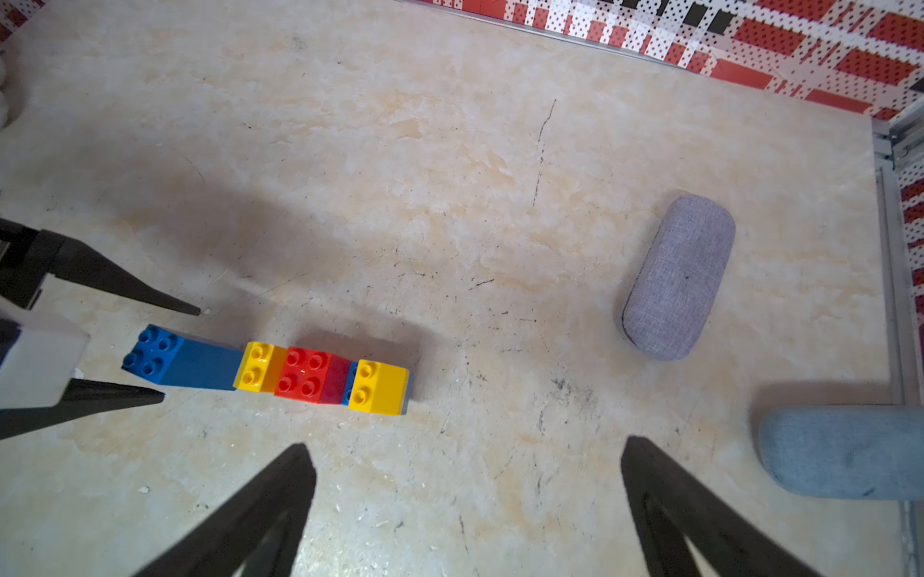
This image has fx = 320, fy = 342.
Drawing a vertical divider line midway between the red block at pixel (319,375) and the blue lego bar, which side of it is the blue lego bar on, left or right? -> Left
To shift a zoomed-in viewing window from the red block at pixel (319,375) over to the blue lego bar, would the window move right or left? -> Left
